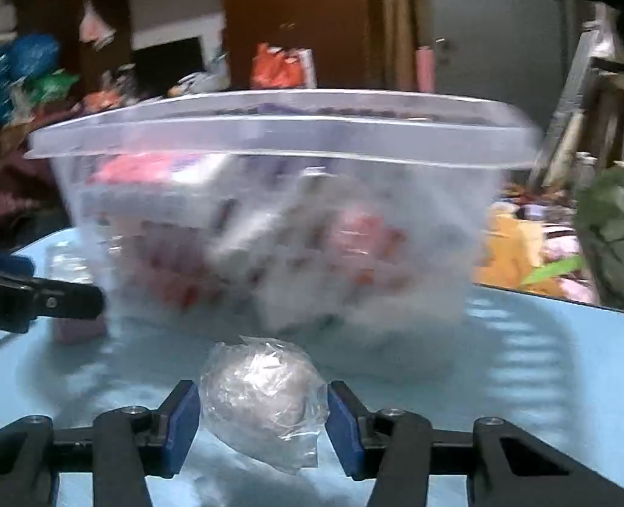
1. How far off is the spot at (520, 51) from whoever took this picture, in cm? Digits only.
213.7
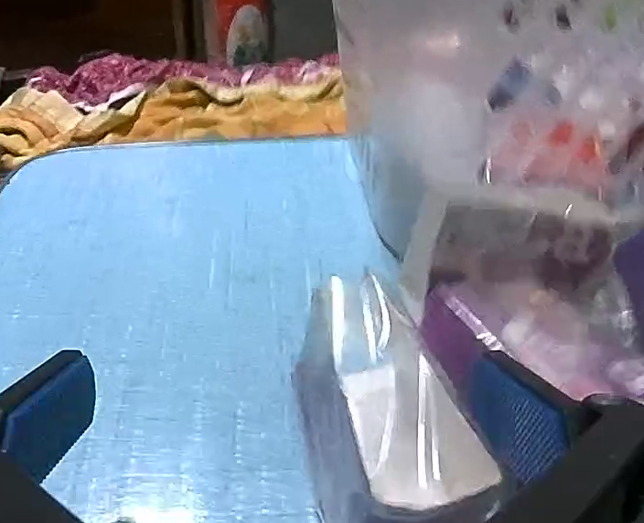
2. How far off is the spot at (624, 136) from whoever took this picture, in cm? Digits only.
20.2
